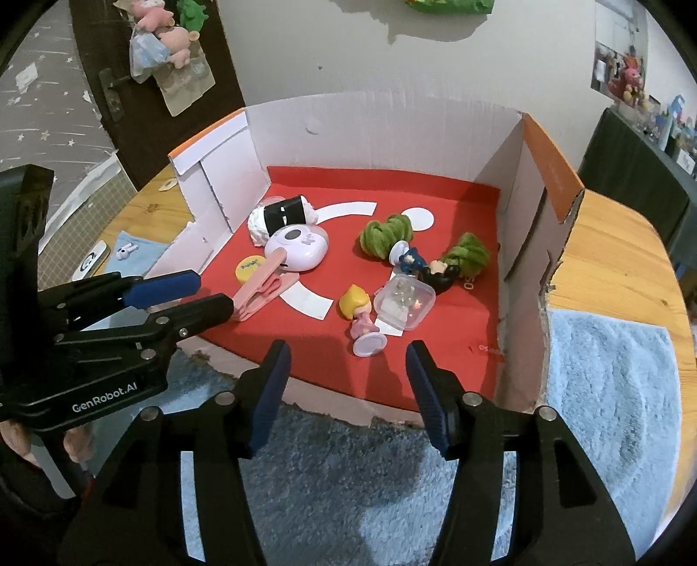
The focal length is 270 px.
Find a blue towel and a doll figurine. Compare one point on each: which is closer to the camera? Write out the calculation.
Blue towel: pixel (335, 492), depth ≈ 11.9 cm
Doll figurine: pixel (354, 305), depth ≈ 17.5 cm
Depths: 11.9 < 17.5
Closer to the camera: blue towel
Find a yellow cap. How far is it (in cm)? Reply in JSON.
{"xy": [243, 276], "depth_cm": 20.7}
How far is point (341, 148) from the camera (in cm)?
24.9
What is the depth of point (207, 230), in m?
0.24
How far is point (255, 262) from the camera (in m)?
0.22
